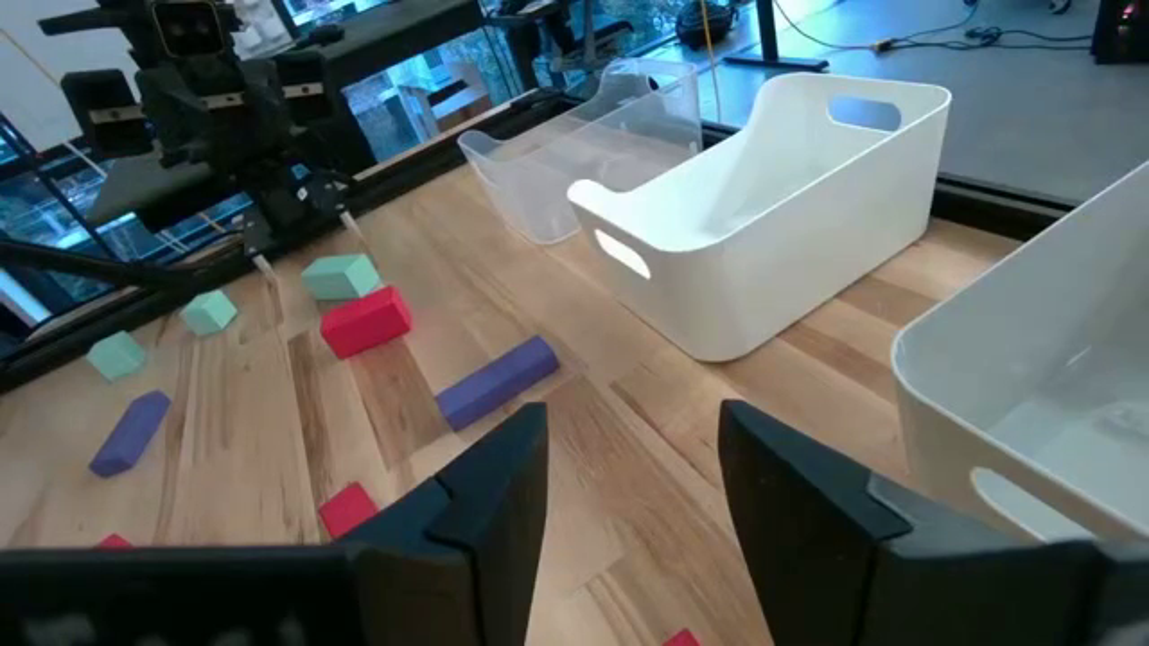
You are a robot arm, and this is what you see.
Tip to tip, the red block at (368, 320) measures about 6.3 cm.
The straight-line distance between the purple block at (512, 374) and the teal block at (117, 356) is 44.3 cm.
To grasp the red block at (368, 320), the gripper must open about 3.7 cm.
